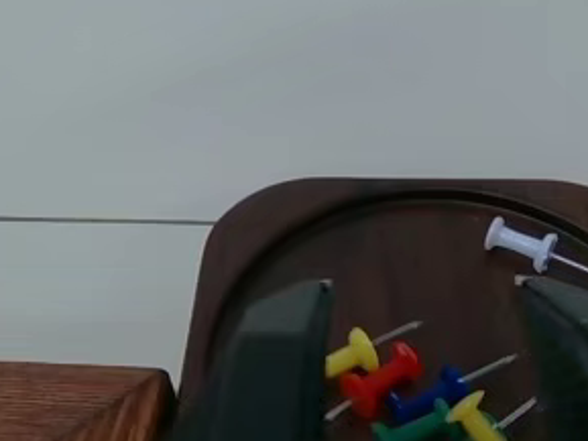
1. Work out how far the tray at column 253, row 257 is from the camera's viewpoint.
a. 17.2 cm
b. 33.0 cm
a
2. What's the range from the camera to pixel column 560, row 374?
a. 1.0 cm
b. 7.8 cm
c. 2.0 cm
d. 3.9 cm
b
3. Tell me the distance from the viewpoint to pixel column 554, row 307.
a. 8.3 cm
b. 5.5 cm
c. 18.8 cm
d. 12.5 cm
a
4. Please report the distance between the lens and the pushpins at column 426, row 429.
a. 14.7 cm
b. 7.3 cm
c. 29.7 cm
a
